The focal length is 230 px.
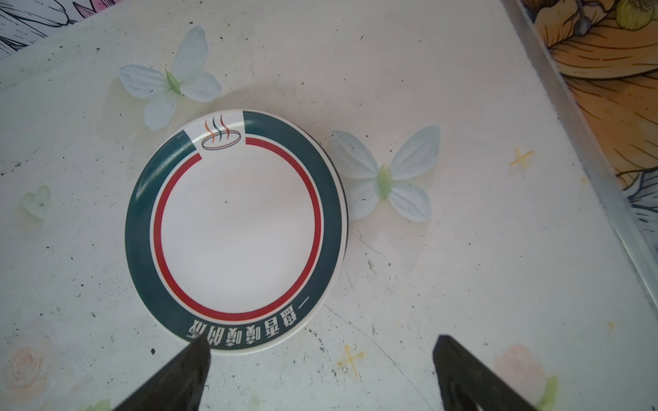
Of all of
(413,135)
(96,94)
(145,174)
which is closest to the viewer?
(145,174)

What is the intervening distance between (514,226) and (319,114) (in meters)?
0.204

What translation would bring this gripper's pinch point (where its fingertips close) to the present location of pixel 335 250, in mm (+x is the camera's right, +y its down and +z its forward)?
(11, -27, 81)

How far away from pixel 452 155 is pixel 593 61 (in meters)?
0.174

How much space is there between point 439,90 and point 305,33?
0.145 meters

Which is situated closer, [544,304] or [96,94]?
[544,304]

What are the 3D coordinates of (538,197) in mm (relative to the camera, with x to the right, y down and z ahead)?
(193, -17, 205)

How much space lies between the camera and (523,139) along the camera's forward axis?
8.29 inches

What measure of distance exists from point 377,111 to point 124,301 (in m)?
0.306

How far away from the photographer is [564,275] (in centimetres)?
19.8

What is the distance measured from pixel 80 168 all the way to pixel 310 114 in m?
0.251

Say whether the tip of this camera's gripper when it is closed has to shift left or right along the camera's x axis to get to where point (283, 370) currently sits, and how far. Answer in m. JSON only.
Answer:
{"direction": "left", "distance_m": 0.034}

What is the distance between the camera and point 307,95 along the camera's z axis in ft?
0.756

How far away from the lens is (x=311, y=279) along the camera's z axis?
180mm

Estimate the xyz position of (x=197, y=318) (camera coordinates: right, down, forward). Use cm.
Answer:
(-10.0, 7.5, 18.5)

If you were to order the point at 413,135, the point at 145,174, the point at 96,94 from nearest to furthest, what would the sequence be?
the point at 145,174 → the point at 413,135 → the point at 96,94

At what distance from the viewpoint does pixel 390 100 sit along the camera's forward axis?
22.3 centimetres

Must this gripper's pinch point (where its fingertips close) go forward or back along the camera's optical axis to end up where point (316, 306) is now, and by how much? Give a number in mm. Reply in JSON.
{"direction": "forward", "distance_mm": 76}

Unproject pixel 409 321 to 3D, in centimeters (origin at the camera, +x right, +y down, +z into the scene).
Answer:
(7.8, 8.7, 20.5)

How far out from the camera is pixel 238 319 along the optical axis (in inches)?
7.25

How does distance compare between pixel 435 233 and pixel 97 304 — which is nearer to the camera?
pixel 435 233

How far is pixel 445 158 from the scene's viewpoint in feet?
0.704

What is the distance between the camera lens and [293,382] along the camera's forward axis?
0.209 meters

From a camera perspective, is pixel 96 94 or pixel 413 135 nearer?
pixel 413 135

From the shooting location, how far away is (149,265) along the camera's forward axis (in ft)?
0.624

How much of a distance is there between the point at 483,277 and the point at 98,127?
1.347 feet

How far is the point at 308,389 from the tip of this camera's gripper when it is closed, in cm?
14.8
